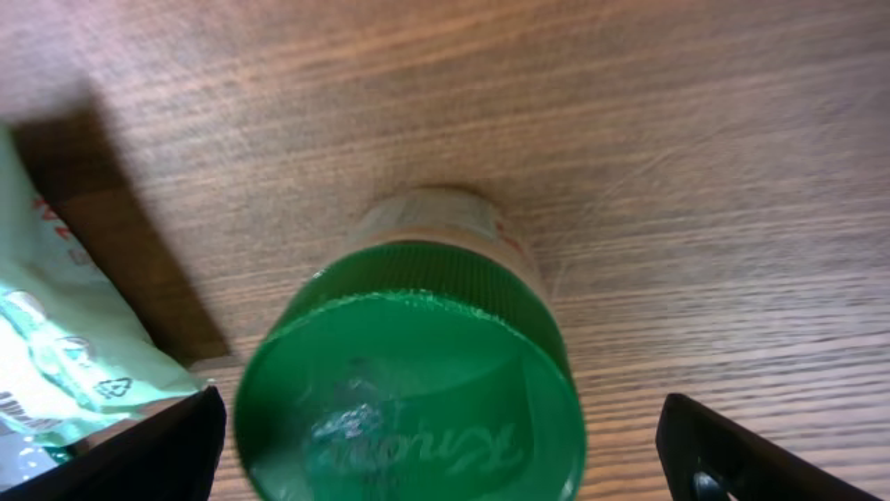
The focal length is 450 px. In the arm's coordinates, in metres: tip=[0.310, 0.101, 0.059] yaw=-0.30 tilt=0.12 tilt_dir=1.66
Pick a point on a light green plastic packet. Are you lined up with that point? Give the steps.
Light green plastic packet: at (88, 369)
Spot straight below the gripper: (439, 414)
Error right in the picture ≈ -0.116 m
Error up in the picture ≈ -0.021 m (as if seen from straight overhead; perspective puts the point's pixel above the landing spot)
Picture right, in the arm's axes = (cos(yaw), sin(yaw)) = (cos(-0.30), sin(-0.30)) = (0.955, -0.296)
Picture up, in the arm's axes = (-sin(yaw), cos(yaw)) = (0.296, 0.955)
Move = error right * picture right + error up * picture up = -0.116 * (0.955, -0.296) + (-0.021) * (0.296, 0.955) = (-0.117, 0.014) m
New position = tip + move = (0.310, 0.101) + (-0.117, 0.014) = (0.193, 0.115) m
Length of the move = sqrt((-0.117)^2 + 0.014^2) = 0.118 m
Lined up (within 0.02 m)? 0.118 >= 0.02, so no
